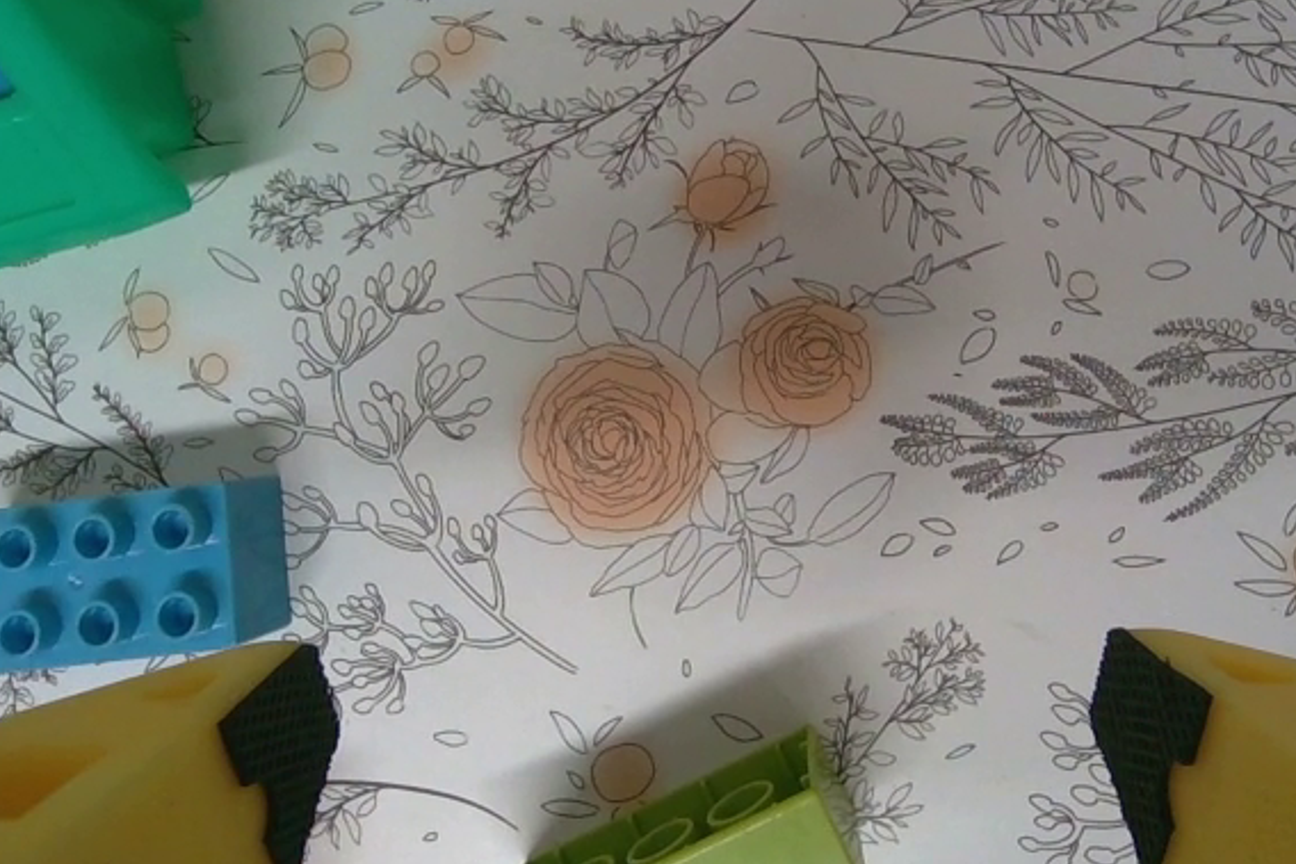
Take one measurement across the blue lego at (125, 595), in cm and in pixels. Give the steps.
True span ≈ 3.1 cm
Edge pixels: (112, 494), (133, 657)
Span in the image = sqrt((133 - 112)^2 + (657 - 494)^2) = 164 px
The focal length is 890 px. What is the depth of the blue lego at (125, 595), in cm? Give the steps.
Distance from the camera = focal length * true span / span in the image = 890 * 3.1 / 164 = 16.8 cm
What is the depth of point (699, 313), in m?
0.18
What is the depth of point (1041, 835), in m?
0.17
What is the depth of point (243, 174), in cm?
19.5
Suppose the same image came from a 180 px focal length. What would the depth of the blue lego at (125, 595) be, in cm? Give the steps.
Distance from the camera = focal length * true span / span in the image = 180 * 3.1 / 164 = 3.4 cm
